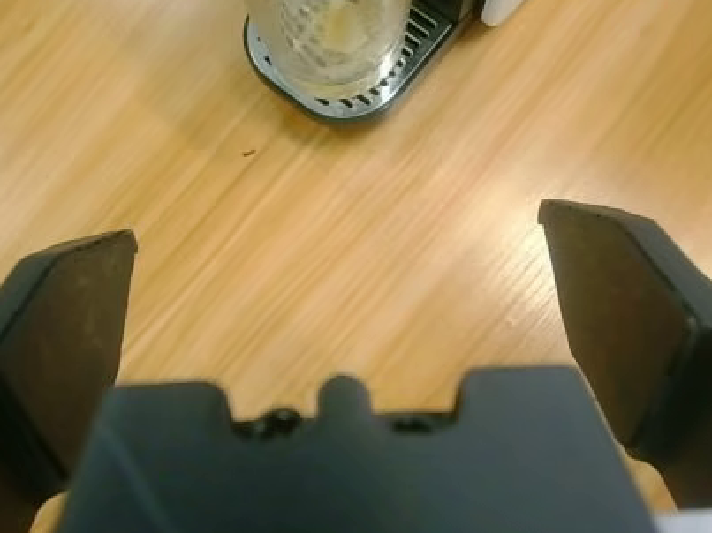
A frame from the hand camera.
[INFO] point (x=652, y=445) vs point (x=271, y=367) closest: point (x=652, y=445)
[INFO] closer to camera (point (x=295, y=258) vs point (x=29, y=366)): point (x=29, y=366)
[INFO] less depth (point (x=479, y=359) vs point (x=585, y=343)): point (x=585, y=343)
